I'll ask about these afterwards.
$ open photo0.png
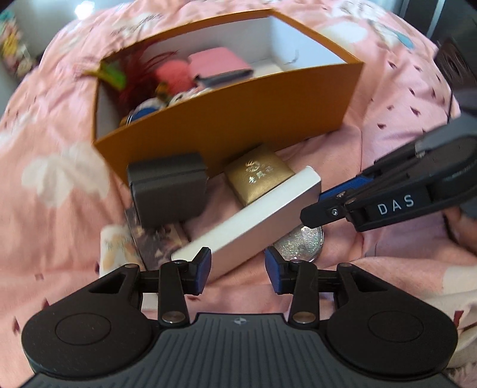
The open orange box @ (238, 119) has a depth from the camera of 20.6 cm.
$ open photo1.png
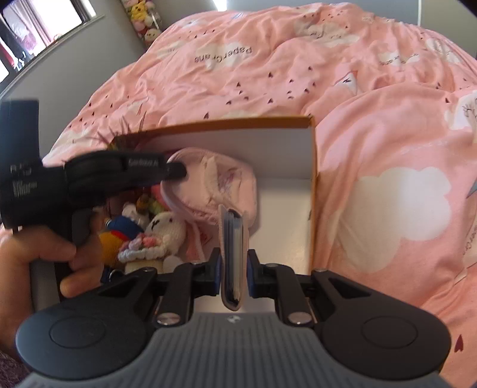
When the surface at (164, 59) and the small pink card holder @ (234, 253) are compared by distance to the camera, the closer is the small pink card holder @ (234, 253).
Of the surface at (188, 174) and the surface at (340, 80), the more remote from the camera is the surface at (340, 80).
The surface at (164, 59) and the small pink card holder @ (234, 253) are 75.5 cm apart.
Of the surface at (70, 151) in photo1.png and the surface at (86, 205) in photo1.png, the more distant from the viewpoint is the surface at (70, 151) in photo1.png.
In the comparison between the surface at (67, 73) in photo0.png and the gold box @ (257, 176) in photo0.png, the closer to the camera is the gold box @ (257, 176) in photo0.png.
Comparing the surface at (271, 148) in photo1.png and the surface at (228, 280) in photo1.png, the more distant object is the surface at (271, 148) in photo1.png.
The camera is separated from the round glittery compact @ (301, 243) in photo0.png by 23.2 cm.
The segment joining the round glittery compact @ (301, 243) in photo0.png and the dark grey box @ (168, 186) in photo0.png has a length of 14.8 cm.
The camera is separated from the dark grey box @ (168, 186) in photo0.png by 19.2 cm.
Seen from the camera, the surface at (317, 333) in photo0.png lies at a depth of 5.3 cm.
